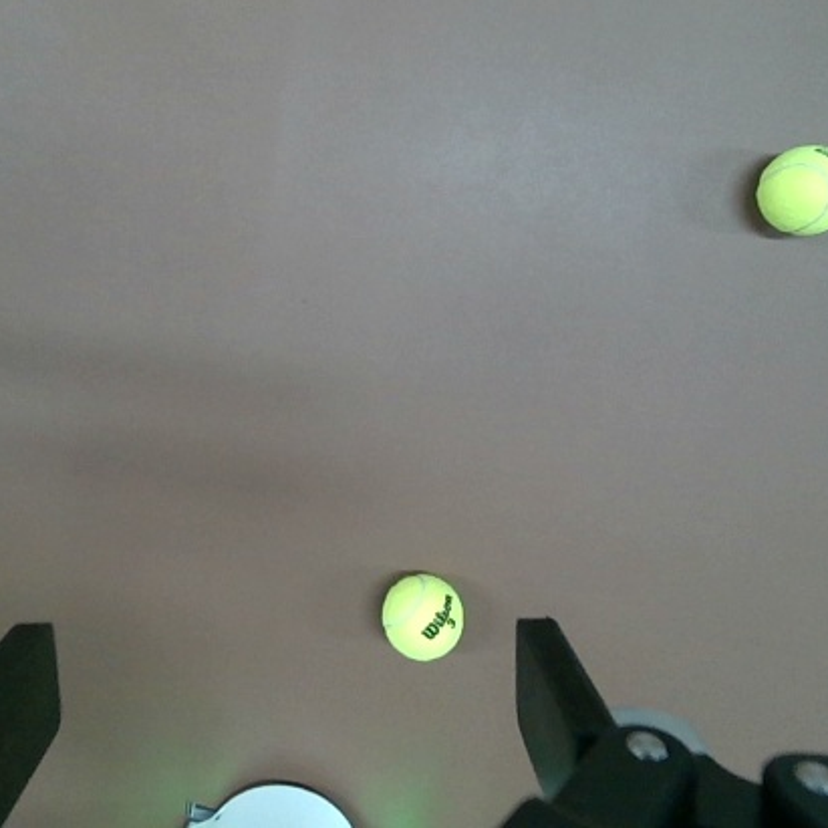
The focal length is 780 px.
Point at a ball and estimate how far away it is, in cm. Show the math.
Position in the image: (806, 192)
Endpoints: (806, 146), (806, 234)
Size in pixels = 234 − 146 = 88 px
Actual size ≈ 6.6 cm
Depth = focal length × actual size / size in pixels = 780 × 6.6 / 88 = 58.5 cm
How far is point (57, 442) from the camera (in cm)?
68.9
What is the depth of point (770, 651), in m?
0.681
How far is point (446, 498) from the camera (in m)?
0.677
